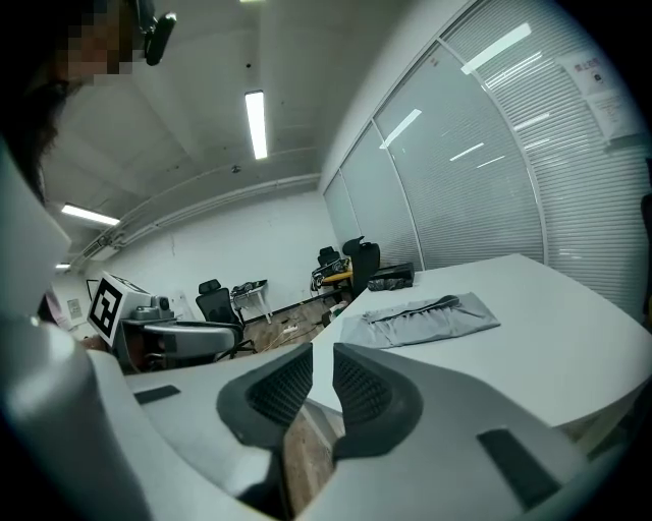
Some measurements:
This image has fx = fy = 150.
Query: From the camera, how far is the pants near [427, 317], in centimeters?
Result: 43.1 centimeters
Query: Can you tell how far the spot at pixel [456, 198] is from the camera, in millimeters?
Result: 924 millimeters
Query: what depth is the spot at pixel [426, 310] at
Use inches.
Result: 18.4 inches
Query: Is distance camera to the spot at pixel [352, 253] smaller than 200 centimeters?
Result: Yes
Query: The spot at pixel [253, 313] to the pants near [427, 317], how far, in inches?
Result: 132.4 inches
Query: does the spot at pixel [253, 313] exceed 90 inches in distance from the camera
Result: Yes
